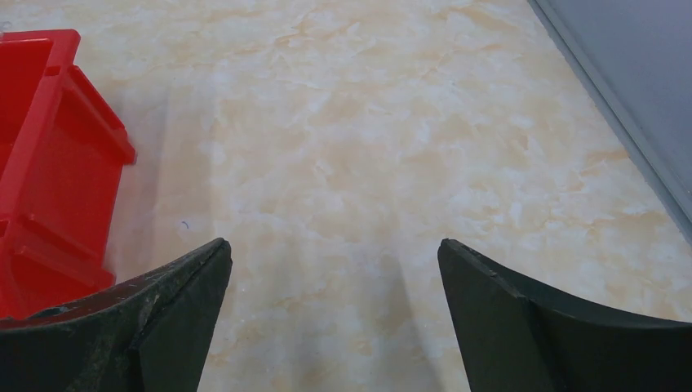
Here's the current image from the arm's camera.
**Find: distance between gripper tips and the red bin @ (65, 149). Report lengths in meters.**
0.151

